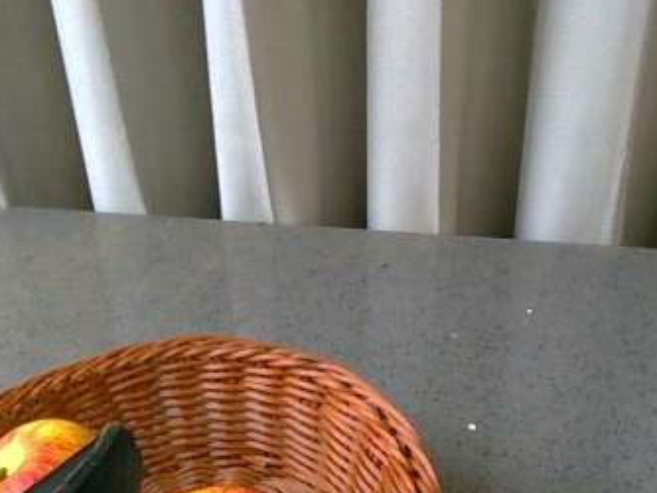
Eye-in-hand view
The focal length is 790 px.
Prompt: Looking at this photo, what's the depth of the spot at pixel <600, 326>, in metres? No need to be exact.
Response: 0.55 m

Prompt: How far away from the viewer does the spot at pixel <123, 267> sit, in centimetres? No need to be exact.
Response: 64 cm

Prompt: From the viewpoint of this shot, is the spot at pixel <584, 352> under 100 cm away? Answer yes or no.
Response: yes

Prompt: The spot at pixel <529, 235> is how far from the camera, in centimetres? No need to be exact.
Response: 67 cm

